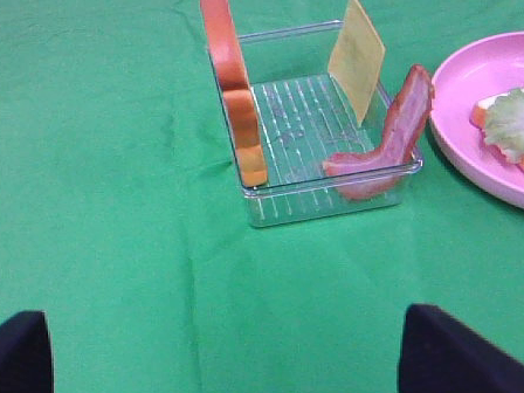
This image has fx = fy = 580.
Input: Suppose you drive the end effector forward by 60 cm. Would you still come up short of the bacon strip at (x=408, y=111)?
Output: nope
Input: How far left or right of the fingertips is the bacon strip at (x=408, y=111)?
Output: I'd say 14.1 cm right.
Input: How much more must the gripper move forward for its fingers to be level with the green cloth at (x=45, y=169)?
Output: Roughly 38.2 cm ahead of the tips.
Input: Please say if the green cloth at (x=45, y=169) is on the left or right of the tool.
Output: Left, no doubt.
